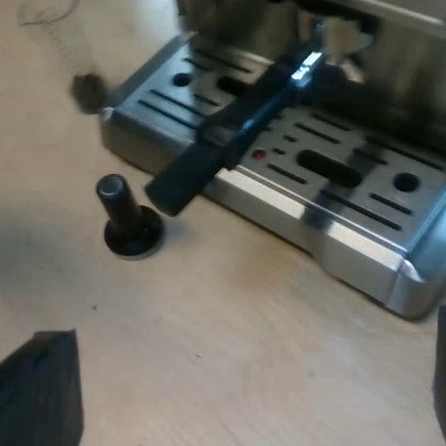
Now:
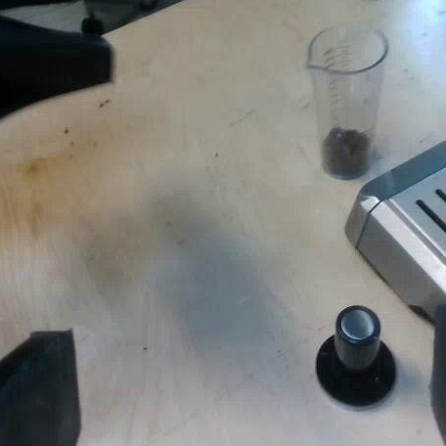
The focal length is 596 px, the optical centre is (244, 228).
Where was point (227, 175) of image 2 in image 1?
[2, 139]
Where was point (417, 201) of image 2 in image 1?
[138, 101]
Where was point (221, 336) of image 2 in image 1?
[30, 250]
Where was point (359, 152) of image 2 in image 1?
[99, 89]
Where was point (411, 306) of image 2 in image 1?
hidden
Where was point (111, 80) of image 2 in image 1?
out of view
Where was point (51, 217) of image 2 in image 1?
out of view
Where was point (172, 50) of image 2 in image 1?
out of view
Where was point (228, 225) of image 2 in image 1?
[13, 174]
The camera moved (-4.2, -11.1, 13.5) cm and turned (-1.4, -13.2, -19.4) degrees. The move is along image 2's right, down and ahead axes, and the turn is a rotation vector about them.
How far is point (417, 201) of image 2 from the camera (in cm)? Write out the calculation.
Match in image 1: (138, 101)
Lens distortion: small
With the camera's turn undone = (138, 101) rotated by (1.4, 13.2, 19.4) degrees = (324, 82)
Disparity in y = 82 - 201 = -119 px
Pixels from centre = 82 - 228 = -146 px
Depth = (focal length × move down - pixels from centre × move ahead) / disparity = (596 × (-11.1) - (-146) × 13.5) / (-119) = (-6615.6 - (-1971)) / (-119) = -4644.6 / (-119) = 39.0 cm
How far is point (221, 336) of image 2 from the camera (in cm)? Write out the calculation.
Match in image 1: (30, 250)
Lens distortion: small
With the camera's turn undone = (30, 250) rotated by (1.4, 13.2, 19.4) degrees = (180, 189)
Disparity in y = 189 - 336 = -147 px
Pixels from centre = 189 - 228 = -39 px
Depth = (focal length × move down - pixels from centre × move ahead) / disparity = (596 × (-11.1) - (-39) × 13.5) / (-147) = (-6615.6 - (-526.5)) / (-147) = -6089.1 / (-147) = 41.4 cm
